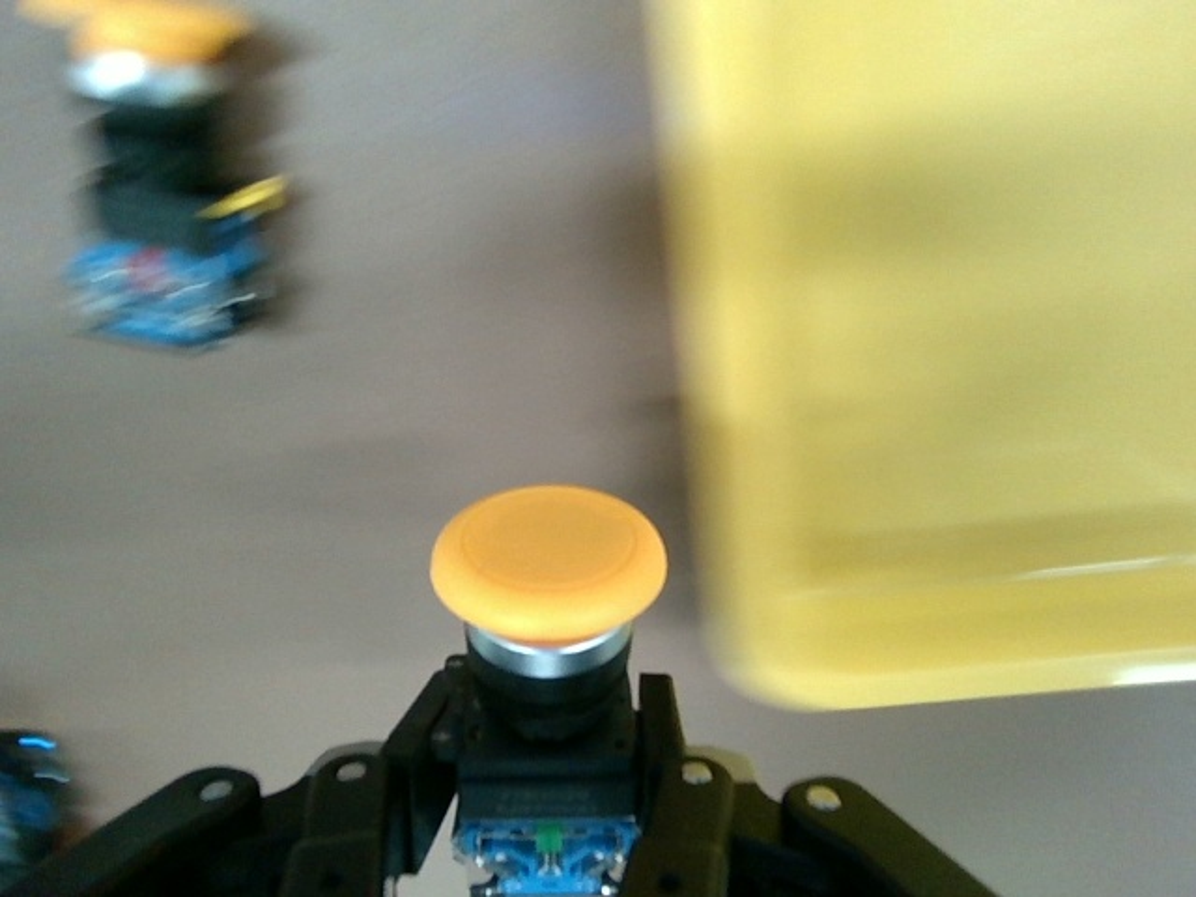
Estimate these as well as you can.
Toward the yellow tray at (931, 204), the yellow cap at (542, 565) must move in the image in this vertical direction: up.
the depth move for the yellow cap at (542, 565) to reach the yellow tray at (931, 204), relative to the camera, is farther
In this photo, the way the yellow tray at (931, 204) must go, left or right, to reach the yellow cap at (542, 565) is left.
